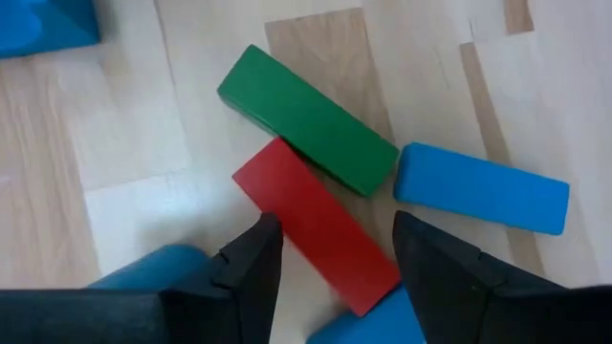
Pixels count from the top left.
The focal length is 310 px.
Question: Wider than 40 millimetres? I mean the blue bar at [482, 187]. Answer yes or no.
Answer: no

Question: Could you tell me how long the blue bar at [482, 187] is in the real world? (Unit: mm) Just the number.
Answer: 77

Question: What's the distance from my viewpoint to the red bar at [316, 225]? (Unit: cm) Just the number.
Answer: 12

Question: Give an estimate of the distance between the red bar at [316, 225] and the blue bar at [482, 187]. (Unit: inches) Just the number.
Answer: 3

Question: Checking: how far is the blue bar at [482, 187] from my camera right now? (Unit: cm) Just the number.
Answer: 13

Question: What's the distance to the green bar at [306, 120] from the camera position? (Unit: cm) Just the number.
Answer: 12

